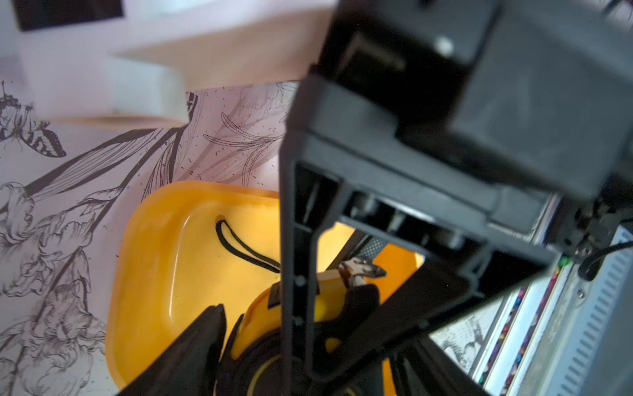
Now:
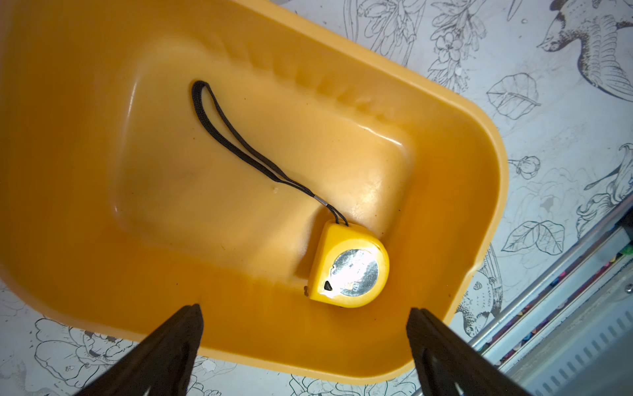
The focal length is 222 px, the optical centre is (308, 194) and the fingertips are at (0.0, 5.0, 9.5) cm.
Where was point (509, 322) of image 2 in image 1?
[496, 347]
